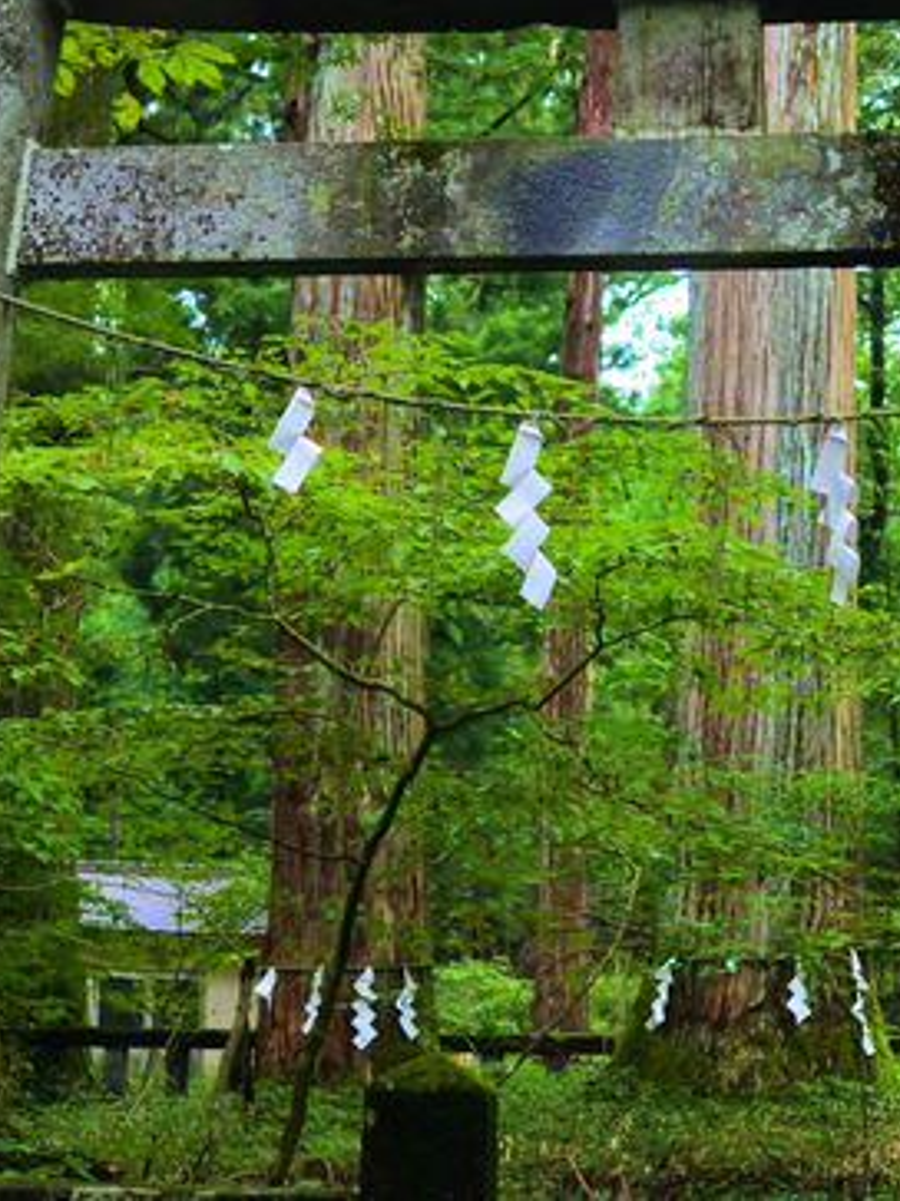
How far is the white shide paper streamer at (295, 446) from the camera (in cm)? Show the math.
Opposite edges: (295, 389), (299, 491)
Real size ≈ 28.6 cm
Apparent size = √((299 − 295)² + (491 − 389)²) = 102 px
Focal length ≈ 2040 px
Depth = focal length × real size / apparent size = 2040 × 28.6 / 102 = 572.0 cm
